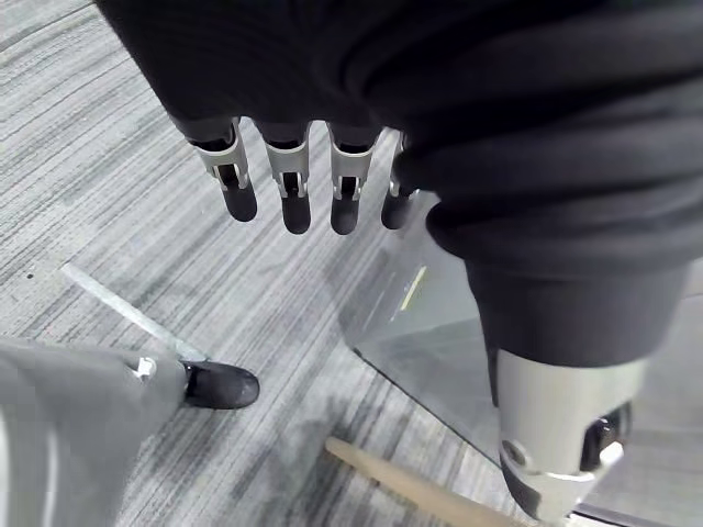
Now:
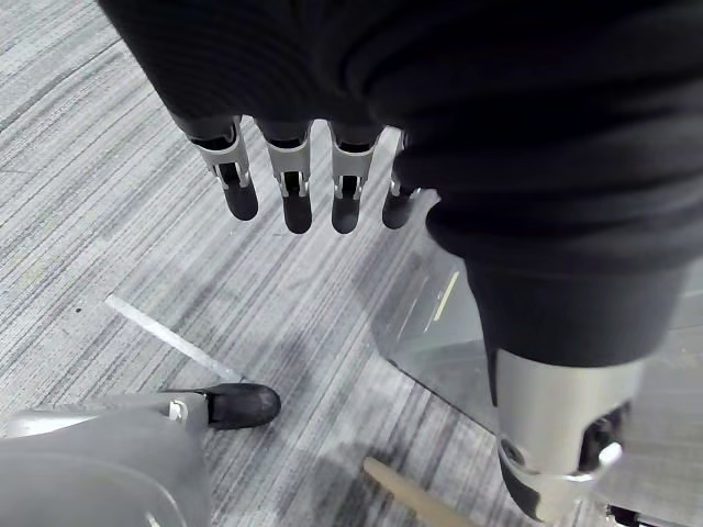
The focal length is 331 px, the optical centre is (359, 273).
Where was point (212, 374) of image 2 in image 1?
[175, 353]
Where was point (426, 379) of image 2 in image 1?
[388, 369]
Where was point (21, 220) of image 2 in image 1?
out of view
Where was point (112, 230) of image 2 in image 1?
[74, 195]
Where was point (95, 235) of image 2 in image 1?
[54, 198]
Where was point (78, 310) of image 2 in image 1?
[30, 276]
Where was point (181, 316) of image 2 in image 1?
[144, 292]
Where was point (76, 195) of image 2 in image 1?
[36, 155]
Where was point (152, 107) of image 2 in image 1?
[126, 74]
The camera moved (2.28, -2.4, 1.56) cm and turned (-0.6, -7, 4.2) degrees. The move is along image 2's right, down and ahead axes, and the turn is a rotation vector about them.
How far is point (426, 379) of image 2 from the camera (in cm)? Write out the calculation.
Match in image 1: (388, 369)
Lens distortion: small
With the camera's turn undone = (388, 369) rotated by (0.6, 7, -4.2) degrees = (436, 363)
Parallax in y = 363 - 379 = -16 px
Pixels from centre = 363 - 273 = 90 px
Depth = (focal length * move down - pixels from centre * move ahead) / parallax = (331 * (-2.4) - 90 * 1.56) / (-16) = (-794.4 - 140.4) / (-16) = -934.8 / (-16) = 58.4 cm
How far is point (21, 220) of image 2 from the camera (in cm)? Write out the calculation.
Match in image 1: out of view, so can't triangulate
Depth: about 51.6 cm
